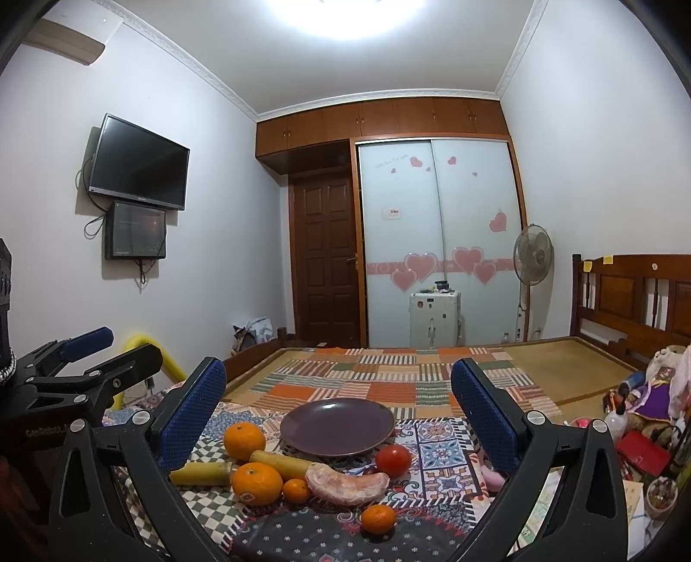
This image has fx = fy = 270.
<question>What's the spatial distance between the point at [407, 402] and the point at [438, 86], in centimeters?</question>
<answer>about 265.7 cm</answer>
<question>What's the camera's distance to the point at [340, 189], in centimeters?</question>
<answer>about 292.5 cm</answer>
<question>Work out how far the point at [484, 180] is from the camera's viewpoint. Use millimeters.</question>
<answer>about 1994 mm</answer>
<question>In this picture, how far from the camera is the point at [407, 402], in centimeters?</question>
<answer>about 85.0 cm</answer>
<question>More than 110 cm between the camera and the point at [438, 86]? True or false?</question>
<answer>true</answer>
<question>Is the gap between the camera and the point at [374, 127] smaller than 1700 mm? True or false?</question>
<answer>false</answer>
